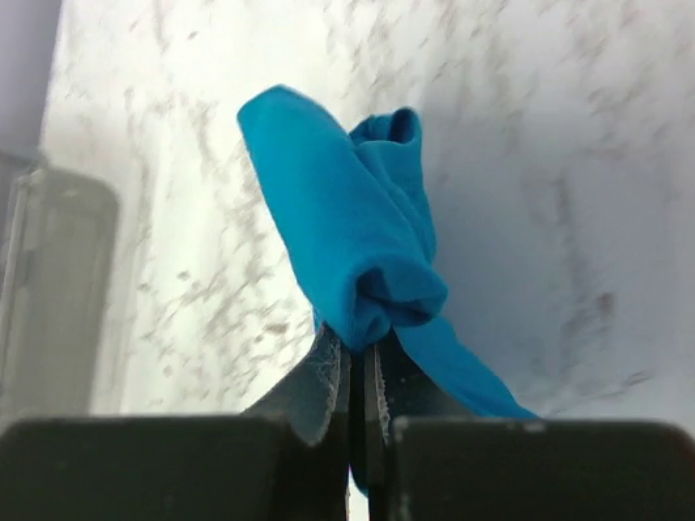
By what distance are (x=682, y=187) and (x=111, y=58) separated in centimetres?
57.3

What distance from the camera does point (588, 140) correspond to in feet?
0.885

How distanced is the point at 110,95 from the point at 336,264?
0.548 meters

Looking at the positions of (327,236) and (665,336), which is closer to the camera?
(327,236)

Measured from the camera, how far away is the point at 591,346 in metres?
0.265

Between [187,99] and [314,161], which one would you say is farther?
[187,99]

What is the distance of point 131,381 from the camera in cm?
52.1

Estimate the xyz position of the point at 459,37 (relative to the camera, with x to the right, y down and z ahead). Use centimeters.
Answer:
(7.1, -14.2, 31.8)

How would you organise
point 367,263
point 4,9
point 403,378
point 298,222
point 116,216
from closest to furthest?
point 403,378, point 367,263, point 298,222, point 116,216, point 4,9

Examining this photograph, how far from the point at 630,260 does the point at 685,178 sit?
47 mm

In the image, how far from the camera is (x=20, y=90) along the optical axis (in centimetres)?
68.9

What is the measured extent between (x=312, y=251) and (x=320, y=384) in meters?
0.047

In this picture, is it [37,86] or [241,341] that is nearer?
[241,341]

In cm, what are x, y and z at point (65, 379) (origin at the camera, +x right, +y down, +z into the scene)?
(-32.3, 13.7, 59.8)

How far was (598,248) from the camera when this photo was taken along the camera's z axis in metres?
0.265

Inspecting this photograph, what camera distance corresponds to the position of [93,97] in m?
0.592

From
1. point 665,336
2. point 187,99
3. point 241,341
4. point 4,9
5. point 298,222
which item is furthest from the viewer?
point 4,9

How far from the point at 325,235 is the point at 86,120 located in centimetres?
57.6

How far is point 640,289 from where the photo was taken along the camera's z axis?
0.827 ft

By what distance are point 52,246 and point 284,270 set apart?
1.272ft

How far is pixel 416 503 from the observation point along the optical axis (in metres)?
0.033

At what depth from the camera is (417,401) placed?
0.272 ft

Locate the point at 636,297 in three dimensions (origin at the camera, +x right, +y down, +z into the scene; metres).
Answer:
(0.147, 0.019, 0.253)
